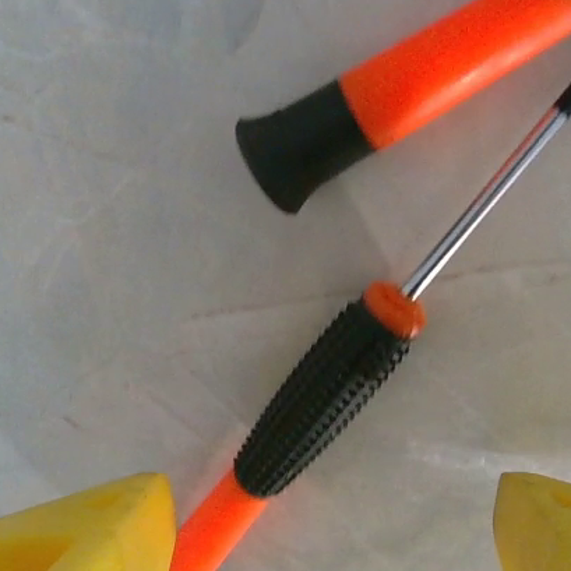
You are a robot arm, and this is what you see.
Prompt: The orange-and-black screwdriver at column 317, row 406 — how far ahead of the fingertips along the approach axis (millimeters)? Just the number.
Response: 8

